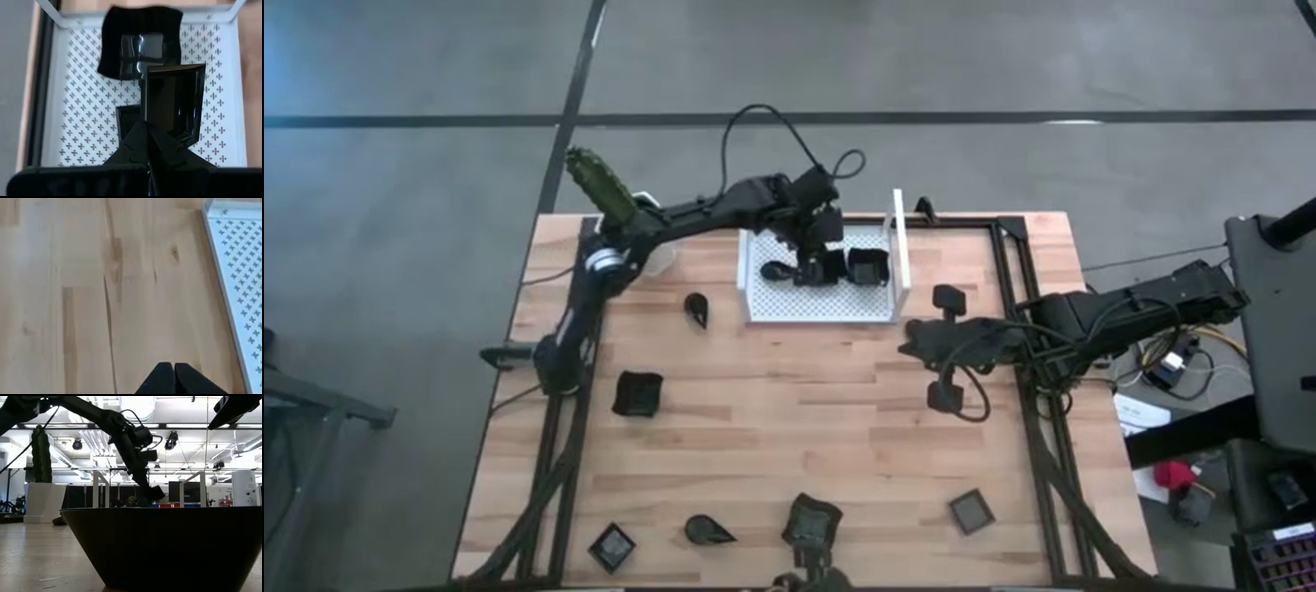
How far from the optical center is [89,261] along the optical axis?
384 mm

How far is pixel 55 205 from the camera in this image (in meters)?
0.418

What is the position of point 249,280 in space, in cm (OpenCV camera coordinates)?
(13.6, -1.8, 39.8)

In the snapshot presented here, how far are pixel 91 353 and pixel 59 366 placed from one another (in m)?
0.031

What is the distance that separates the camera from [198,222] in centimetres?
43.7

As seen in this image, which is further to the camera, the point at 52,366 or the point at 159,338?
the point at 159,338

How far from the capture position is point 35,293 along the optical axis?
35.4 centimetres

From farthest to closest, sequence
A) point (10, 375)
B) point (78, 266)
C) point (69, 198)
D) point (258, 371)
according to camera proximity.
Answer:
point (69, 198) > point (78, 266) > point (258, 371) > point (10, 375)

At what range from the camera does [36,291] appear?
35.6cm

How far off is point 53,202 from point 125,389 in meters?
0.234

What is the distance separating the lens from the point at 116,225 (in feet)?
1.361

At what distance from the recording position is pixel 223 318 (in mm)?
370

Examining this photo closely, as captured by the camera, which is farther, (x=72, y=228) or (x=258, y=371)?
(x=72, y=228)

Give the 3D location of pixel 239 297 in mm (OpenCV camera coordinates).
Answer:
(120, 2, 384)

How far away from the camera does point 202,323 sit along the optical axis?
1.190 feet

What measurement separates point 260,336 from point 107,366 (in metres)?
0.164

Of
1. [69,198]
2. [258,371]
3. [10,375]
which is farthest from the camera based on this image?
[69,198]

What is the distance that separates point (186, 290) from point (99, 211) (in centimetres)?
13.9

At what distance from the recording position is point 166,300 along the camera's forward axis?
37.1cm

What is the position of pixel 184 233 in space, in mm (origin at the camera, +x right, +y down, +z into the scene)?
(65, -75, 424)

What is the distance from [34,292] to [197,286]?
173mm

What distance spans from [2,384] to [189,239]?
258mm

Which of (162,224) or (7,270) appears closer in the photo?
(7,270)
